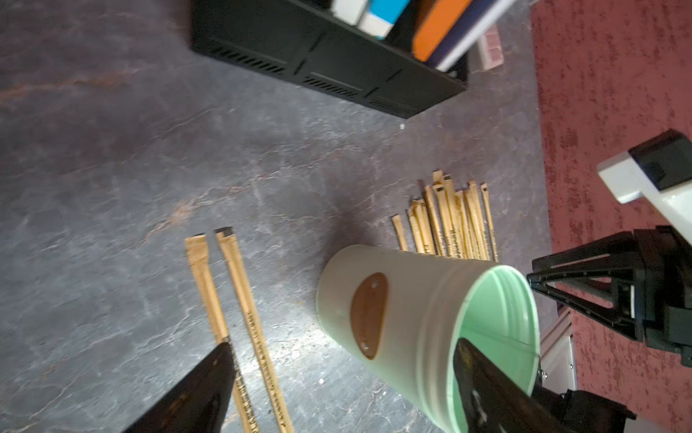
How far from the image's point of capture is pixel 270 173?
0.23 metres

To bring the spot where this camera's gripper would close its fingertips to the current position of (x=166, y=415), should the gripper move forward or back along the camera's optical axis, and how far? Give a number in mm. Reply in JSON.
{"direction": "back", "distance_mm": 33}

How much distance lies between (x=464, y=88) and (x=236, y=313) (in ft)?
1.00

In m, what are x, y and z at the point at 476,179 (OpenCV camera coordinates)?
(0.231, -0.058, 0.421)

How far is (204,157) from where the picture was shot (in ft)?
0.67

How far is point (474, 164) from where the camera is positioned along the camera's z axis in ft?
1.37

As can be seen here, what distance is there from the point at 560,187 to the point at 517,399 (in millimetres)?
742

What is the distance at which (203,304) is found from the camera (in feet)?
0.66

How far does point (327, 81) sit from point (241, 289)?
7.92 inches

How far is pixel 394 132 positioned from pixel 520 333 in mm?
240

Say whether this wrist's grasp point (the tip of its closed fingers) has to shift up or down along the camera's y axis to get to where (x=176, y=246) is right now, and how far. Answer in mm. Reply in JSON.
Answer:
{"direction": "up", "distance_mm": 27}

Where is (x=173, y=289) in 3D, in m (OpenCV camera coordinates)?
(-0.134, 0.055, 0.191)

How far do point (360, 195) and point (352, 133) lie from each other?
6.8cm

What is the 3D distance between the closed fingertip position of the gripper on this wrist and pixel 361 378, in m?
0.23

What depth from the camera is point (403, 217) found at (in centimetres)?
32.6

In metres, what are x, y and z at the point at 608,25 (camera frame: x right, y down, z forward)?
(0.549, -0.366, 0.501)

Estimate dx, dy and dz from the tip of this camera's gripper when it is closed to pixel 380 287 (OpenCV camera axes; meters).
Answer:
(0.028, 0.001, 0.088)

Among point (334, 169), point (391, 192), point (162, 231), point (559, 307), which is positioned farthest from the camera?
point (559, 307)

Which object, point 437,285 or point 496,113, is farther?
point 496,113

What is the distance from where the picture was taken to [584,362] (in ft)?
2.04

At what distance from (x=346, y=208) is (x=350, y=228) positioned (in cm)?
2.2

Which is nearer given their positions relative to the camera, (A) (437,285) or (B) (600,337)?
(A) (437,285)

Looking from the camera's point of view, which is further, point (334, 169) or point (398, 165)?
point (398, 165)

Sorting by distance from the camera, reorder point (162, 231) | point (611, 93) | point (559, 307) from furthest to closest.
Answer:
point (559, 307)
point (611, 93)
point (162, 231)

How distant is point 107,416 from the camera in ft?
0.55

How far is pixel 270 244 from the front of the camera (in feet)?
0.76

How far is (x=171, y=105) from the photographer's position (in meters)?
0.19
